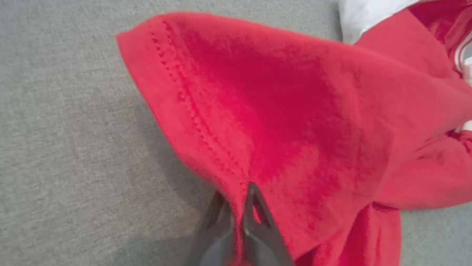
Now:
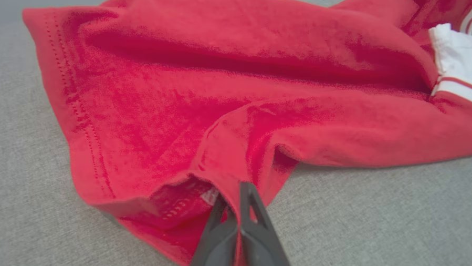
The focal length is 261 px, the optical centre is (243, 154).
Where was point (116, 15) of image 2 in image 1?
moved
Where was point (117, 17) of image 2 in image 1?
moved
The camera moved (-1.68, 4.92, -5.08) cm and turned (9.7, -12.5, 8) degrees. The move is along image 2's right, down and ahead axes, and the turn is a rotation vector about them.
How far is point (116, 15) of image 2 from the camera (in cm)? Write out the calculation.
In image 1: it moved, so can't triangulate
Depth by eye ≈ 14.6 cm
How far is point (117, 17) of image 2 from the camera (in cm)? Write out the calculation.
In image 1: it moved, so can't triangulate
Depth by eye ≈ 14.6 cm
